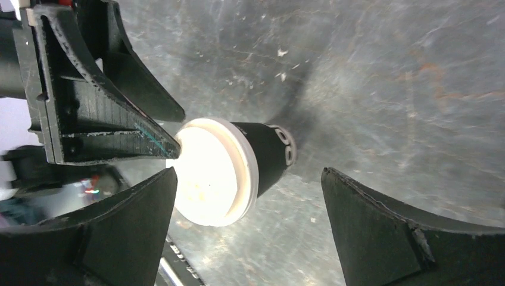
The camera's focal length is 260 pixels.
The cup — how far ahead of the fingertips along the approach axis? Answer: 1.1 inches
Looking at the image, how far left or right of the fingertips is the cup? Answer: 0.3 inches to the left
